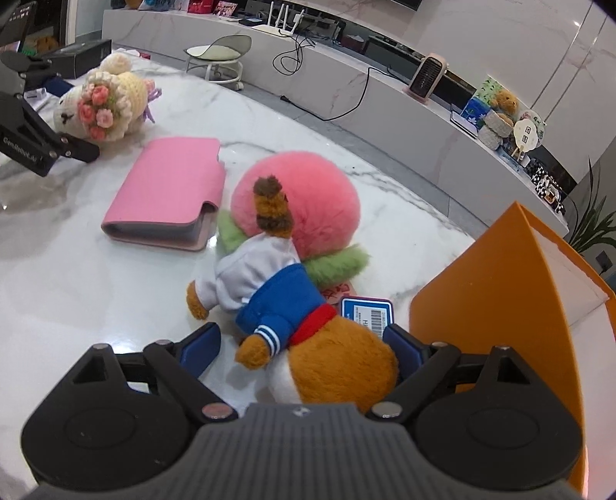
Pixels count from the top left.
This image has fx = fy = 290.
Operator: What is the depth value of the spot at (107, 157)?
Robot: I'd say 0.210 m.
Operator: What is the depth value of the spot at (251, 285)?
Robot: I'd say 0.126 m.
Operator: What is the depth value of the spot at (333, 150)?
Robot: I'd say 0.317 m.
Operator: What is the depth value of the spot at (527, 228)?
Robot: I'd say 0.117 m.
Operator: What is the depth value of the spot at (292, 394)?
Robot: I'd say 0.107 m.
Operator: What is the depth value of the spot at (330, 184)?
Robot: I'd say 0.161 m.
